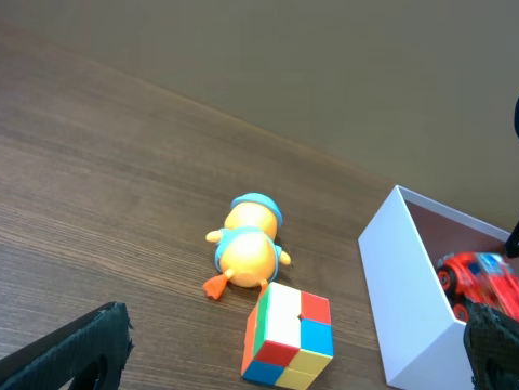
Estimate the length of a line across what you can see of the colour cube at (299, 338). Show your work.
Real size ≈ 6.5 cm
Edge pixels: (247, 329), (332, 344)
Size in the image = sqrt((332 - 247)^2 + (344 - 329)^2) = 86 px
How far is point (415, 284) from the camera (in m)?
0.30
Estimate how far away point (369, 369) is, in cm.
29.6
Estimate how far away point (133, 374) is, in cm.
21.8
